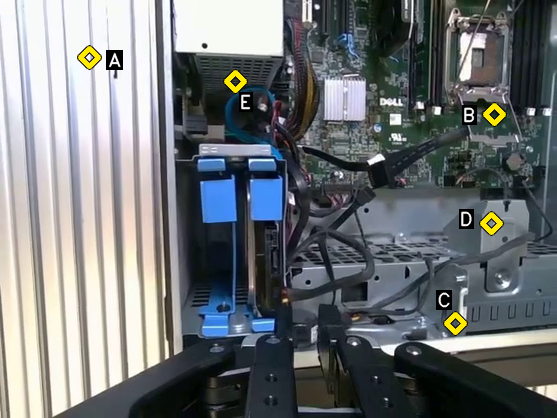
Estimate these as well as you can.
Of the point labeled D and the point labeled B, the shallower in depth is the point labeled D.
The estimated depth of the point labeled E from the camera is 247 millimeters.
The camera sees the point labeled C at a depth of 246 millimeters.
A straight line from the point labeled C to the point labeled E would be 236 millimeters long.
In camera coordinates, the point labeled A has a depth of 334 millimeters.
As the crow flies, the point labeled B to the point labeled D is 152 millimeters.
